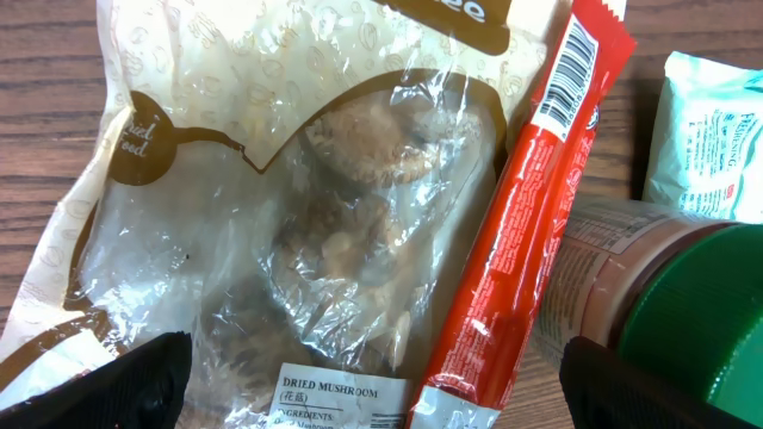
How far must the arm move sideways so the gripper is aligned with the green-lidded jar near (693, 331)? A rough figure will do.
Right 7 cm.
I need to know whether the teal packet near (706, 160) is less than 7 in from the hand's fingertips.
Yep.
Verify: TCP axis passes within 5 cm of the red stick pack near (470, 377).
Yep.
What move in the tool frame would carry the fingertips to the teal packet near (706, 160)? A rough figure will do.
Right 12 cm; up 3 cm; forward 6 cm.
